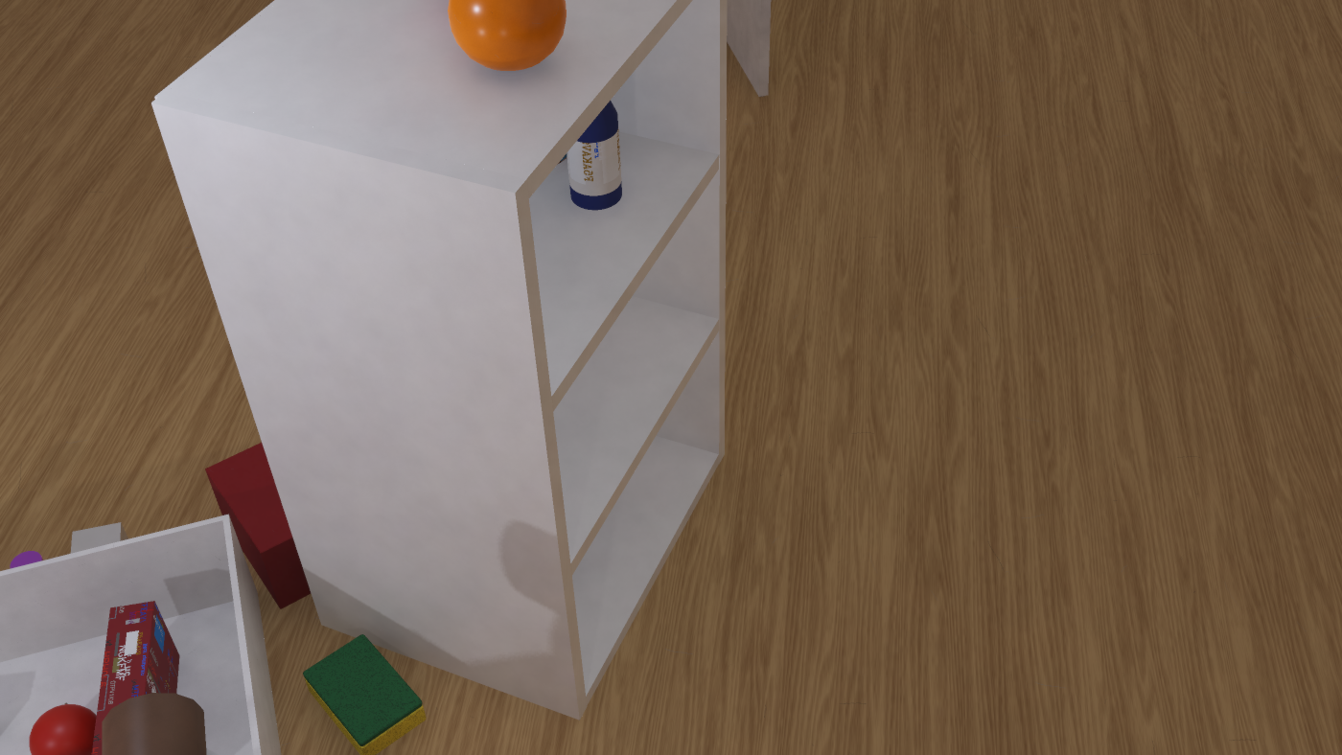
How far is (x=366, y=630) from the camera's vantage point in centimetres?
134.9

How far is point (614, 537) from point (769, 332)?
369 millimetres

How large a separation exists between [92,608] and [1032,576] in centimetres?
91.8

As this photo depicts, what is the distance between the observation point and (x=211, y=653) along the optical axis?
4.442 ft

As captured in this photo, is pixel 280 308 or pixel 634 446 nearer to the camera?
pixel 280 308

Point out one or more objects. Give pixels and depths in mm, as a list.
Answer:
- sponge [364, 696]: 1283 mm

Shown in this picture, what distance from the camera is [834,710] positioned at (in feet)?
4.25

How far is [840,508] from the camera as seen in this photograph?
1.47 meters

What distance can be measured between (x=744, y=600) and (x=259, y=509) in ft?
1.59

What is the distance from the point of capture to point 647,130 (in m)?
1.26

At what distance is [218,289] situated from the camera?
1077 mm

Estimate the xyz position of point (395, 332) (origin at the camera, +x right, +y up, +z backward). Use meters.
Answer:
(-0.201, 0.033, -1.023)

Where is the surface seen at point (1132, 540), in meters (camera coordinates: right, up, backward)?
(0.471, -0.167, -1.432)

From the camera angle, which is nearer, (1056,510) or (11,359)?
(1056,510)

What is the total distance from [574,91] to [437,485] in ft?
1.16

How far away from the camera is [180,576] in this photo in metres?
1.35

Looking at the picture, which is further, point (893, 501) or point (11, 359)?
point (11, 359)

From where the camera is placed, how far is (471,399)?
103.9 cm
